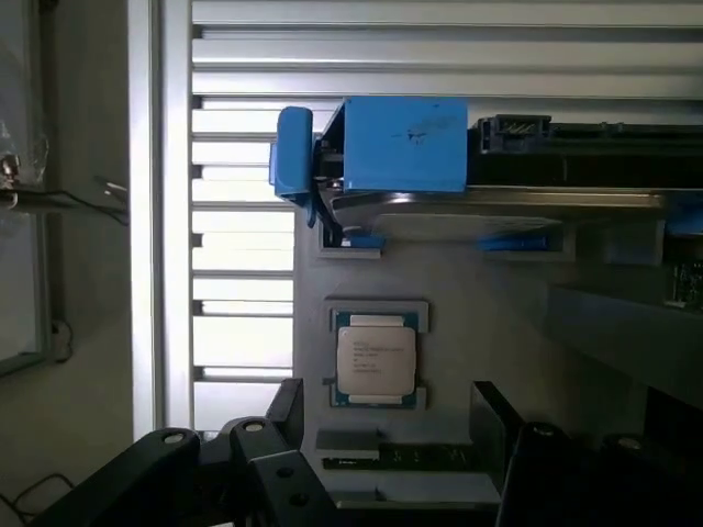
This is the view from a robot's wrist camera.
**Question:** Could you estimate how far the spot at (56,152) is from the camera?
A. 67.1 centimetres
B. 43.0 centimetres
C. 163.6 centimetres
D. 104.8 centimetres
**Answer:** D

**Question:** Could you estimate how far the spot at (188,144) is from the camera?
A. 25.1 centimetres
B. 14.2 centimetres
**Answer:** A

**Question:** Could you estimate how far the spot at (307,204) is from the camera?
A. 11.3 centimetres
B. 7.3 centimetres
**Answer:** A

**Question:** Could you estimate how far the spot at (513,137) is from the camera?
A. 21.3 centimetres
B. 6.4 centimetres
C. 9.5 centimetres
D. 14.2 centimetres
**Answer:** C

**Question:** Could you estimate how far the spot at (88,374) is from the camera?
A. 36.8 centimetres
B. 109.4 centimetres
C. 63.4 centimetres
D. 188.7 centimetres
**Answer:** B

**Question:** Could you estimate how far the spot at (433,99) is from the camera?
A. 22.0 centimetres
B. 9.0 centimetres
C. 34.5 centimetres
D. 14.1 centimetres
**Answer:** B

